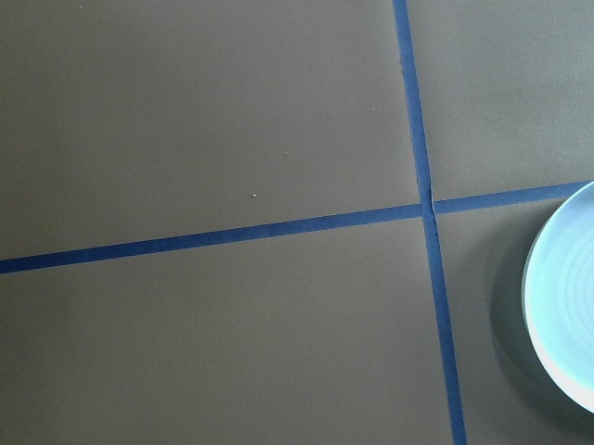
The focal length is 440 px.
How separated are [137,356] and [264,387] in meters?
0.096

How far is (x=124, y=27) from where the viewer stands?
0.326 m

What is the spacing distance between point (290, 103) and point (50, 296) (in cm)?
22.8

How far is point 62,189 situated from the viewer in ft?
1.063

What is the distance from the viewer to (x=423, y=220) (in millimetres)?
326

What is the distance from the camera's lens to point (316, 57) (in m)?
0.327

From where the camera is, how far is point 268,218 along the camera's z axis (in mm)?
325

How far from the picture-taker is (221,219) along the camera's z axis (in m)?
0.325

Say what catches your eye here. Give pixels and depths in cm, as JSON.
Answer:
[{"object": "outermost plate", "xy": [561, 298], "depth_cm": 32.1}]

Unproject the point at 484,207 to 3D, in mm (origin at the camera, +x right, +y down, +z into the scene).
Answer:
(141, -18, 327)

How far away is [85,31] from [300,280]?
0.246 meters

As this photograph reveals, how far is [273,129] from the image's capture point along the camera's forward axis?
0.326 metres

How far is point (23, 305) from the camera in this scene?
32.3cm

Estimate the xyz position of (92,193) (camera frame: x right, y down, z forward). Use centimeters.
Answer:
(-15.1, -2.8, 32.4)

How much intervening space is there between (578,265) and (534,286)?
3.7 centimetres
